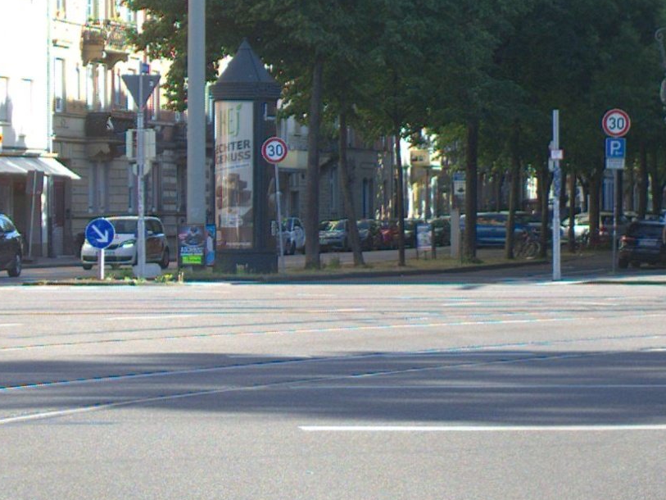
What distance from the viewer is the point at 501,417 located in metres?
18.1

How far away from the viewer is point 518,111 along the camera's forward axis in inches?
3133

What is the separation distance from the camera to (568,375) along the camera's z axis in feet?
71.7

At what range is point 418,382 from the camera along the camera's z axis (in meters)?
20.8

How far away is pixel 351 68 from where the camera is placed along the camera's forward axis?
241 ft

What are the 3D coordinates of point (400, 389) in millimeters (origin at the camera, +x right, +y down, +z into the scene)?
(482, 998, 20255)

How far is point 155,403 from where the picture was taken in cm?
1865

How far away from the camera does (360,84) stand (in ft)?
244

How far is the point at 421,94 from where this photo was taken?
262 ft

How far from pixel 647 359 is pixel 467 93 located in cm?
5632

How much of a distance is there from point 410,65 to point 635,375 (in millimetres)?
52809

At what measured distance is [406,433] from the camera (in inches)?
662

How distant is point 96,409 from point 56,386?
2.30 metres

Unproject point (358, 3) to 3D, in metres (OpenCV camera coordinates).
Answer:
(0.62, -5.97, 68.67)

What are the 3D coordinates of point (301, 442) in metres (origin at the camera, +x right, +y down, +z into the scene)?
(-0.18, 1.10, 16.13)
